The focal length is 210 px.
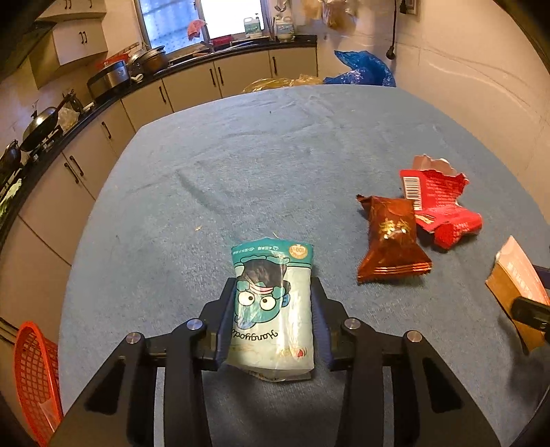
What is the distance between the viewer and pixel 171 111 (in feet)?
4.040

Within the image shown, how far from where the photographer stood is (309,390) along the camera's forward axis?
93mm

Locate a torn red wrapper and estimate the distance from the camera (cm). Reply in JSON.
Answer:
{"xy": [439, 203], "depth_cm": 15.6}

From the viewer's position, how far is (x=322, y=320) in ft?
0.275

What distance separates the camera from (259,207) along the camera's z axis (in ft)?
0.596

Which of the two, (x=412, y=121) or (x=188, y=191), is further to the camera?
(x=412, y=121)

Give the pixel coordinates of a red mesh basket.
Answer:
[34,371]

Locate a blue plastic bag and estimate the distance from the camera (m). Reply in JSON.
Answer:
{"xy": [364, 69], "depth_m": 0.574}

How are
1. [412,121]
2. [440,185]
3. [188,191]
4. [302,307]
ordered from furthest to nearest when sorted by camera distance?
[412,121] → [188,191] → [440,185] → [302,307]

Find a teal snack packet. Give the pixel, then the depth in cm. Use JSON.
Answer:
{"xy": [271, 268], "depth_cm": 11.2}

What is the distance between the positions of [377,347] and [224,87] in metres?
1.564

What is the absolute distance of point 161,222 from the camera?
184mm

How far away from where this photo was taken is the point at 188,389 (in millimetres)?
45

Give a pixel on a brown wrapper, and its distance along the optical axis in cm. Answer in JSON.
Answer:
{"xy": [392, 237], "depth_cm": 11.6}

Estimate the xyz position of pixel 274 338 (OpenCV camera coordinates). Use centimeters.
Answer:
(0.1, 5.3, 9.3)

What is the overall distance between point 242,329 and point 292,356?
0.028m

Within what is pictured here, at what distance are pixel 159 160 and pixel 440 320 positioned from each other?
0.359 meters

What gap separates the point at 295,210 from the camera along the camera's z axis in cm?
17.6

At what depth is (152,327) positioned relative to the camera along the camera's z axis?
12.2cm

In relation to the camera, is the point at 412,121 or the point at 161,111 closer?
the point at 412,121

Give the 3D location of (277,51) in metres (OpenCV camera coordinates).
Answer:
(0.032, -1.183, 1.048)

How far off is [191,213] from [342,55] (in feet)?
3.286
